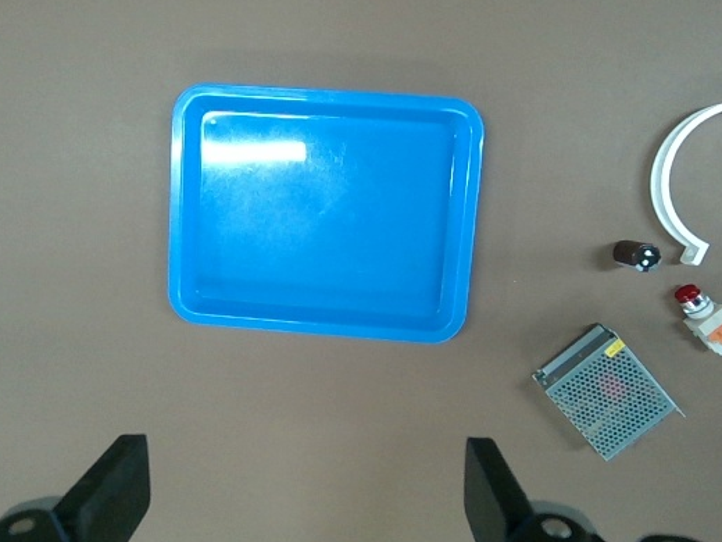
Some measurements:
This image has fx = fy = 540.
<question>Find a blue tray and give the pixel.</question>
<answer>(325, 214)</answer>
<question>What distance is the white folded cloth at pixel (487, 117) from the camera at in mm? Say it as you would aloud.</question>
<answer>white folded cloth not found</answer>
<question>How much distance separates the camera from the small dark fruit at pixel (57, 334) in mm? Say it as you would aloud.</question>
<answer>no small dark fruit visible</answer>
